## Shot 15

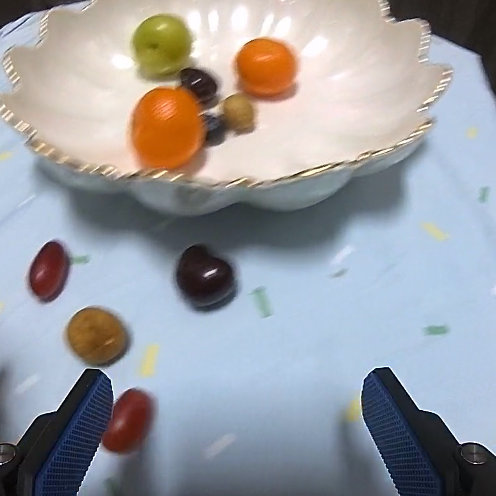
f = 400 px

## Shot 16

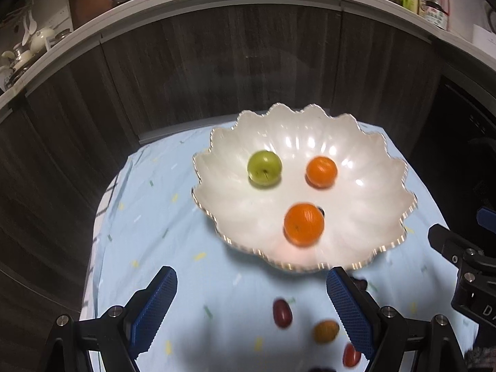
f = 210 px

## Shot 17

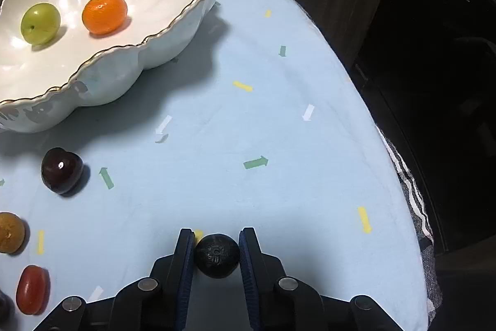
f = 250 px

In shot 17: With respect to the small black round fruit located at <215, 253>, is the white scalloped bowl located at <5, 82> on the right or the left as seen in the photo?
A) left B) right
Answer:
A)
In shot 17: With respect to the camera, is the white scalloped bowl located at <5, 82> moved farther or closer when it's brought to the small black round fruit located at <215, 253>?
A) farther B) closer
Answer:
B)
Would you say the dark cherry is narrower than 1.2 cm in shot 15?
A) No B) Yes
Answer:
A)
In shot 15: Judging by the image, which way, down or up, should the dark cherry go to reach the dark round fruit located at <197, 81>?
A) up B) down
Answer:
A)
